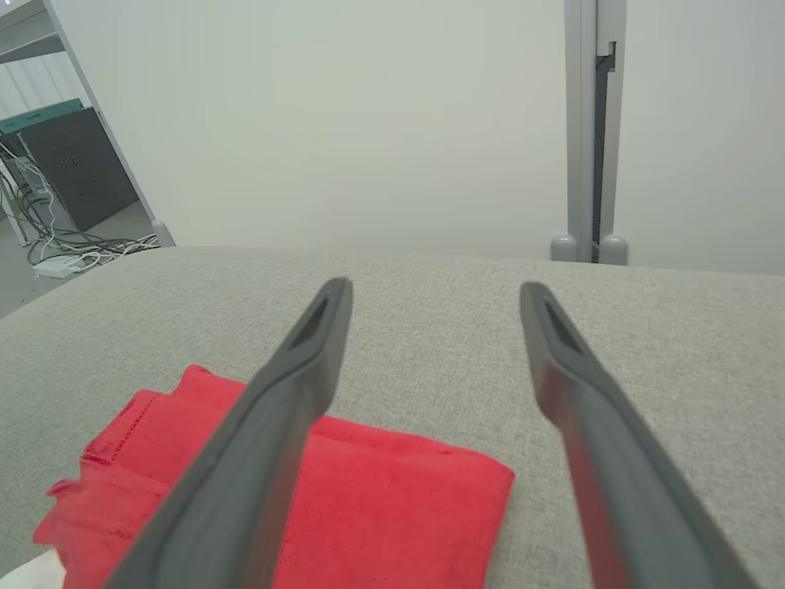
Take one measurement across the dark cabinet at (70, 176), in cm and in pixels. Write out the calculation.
Real size ≈ 46.0 cm
Edges: (43, 121), (94, 224)
Size in pixels = sqrt((94 - 43)^2 + (224 - 121)^2) = 115 px
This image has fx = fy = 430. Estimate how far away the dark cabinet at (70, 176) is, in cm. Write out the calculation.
Distance from the camera = focal length * real size / size in pixels = 430 * 46.0 / 115 = 172.0 cm
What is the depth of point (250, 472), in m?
0.061
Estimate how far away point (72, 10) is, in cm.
80.7
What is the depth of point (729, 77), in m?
0.483
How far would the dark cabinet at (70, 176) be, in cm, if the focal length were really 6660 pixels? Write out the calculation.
Distance from the camera = focal length * real size / size in pixels = 6660 * 46.0 / 115 = 2664.0 cm
